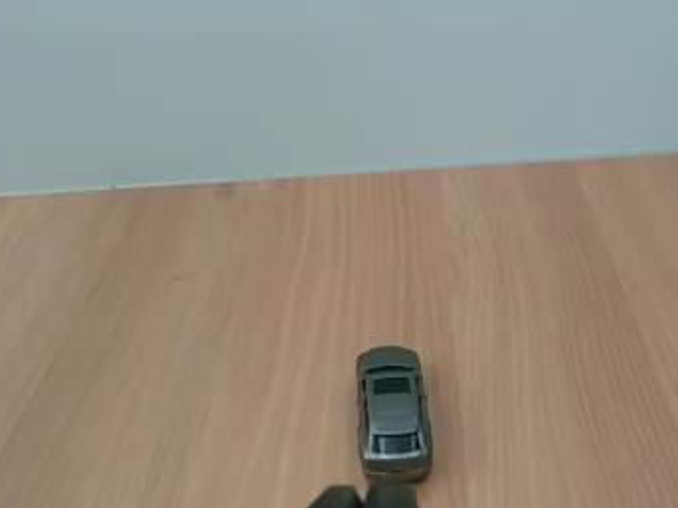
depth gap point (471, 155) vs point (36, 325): 8.9 centimetres.
